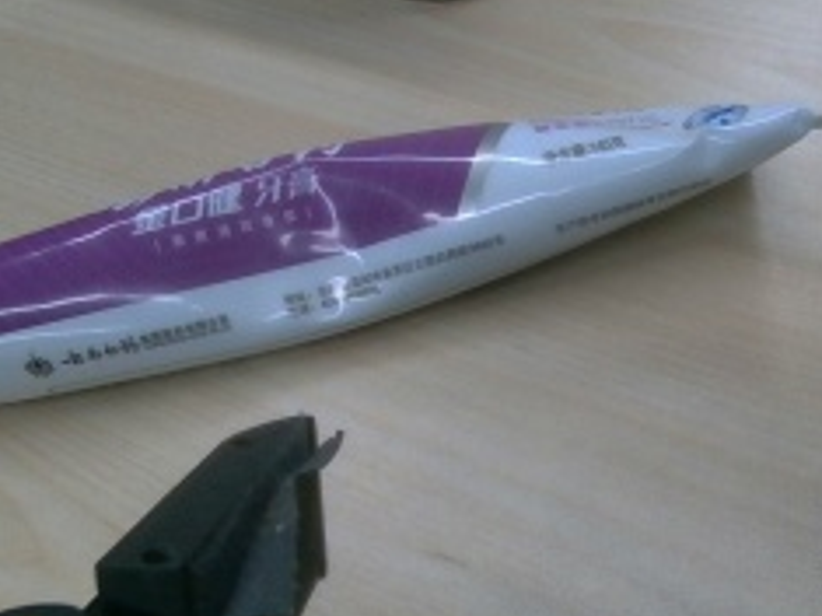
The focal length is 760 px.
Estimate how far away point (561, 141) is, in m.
0.149
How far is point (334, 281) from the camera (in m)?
0.152
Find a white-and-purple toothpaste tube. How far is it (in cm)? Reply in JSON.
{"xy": [316, 243], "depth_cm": 15.0}
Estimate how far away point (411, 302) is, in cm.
15.8
